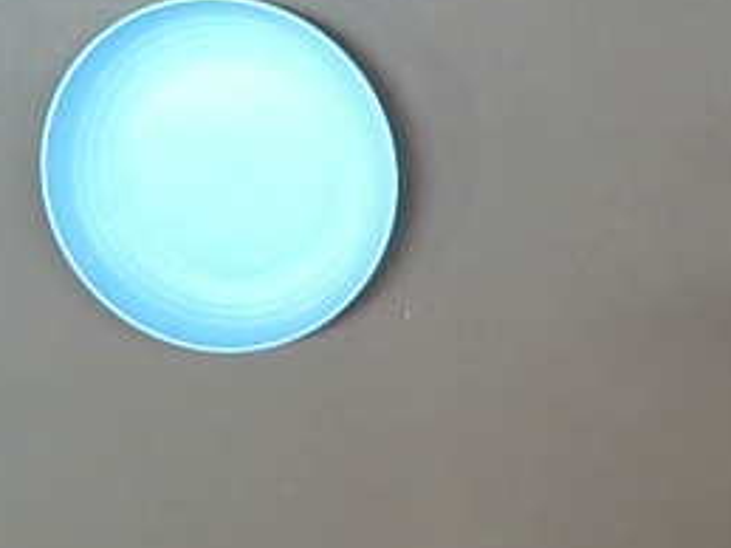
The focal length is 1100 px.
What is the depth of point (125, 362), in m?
0.649
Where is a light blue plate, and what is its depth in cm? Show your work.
Location: (221, 165)
Edges: (43, 173), (396, 173)
Size in the image = 396 - 43 = 353 px
Actual size ≈ 19.7 cm
Depth = focal length · actual size / size in the image = 1100 · 19.7 / 353 = 61.4 cm
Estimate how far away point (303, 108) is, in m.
0.611
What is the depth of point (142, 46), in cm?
60.2
